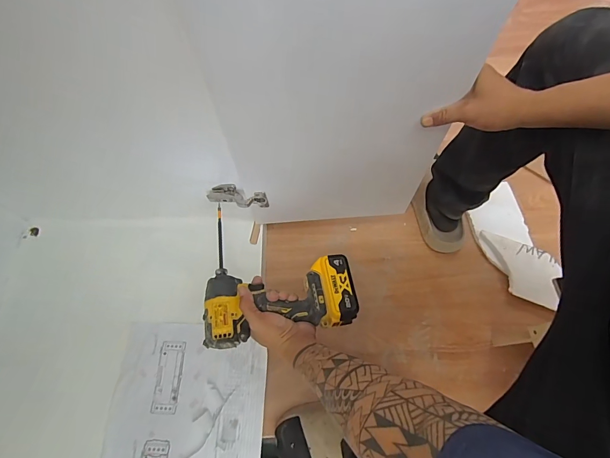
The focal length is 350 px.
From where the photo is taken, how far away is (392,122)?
52.7 centimetres

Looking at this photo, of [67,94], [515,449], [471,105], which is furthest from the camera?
[67,94]

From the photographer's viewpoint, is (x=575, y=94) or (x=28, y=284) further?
(x=28, y=284)

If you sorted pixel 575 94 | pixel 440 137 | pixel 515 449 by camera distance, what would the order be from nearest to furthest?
pixel 515 449 < pixel 575 94 < pixel 440 137

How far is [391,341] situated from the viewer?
78.3cm

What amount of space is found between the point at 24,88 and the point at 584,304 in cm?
99.3

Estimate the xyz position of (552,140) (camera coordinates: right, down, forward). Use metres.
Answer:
(0.392, -0.141, 0.548)

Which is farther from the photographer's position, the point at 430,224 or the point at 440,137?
the point at 430,224

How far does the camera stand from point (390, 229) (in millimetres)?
885

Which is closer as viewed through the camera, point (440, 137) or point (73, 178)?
point (440, 137)

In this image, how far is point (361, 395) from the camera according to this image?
37.1 centimetres

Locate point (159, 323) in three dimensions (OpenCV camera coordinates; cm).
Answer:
(-31.2, 20.2, 74.3)

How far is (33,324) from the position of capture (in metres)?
0.73

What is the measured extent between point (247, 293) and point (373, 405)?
278 millimetres

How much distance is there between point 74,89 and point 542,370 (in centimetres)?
91.4

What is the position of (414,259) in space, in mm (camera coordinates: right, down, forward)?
(271, 75, 856)

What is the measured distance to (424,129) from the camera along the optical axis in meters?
0.54

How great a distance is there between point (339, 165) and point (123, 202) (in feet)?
1.78

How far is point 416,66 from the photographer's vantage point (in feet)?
1.47

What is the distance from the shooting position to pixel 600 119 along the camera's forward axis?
1.327 feet

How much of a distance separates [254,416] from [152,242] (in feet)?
1.45

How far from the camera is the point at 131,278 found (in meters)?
0.78

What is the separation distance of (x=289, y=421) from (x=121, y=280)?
18.54 inches
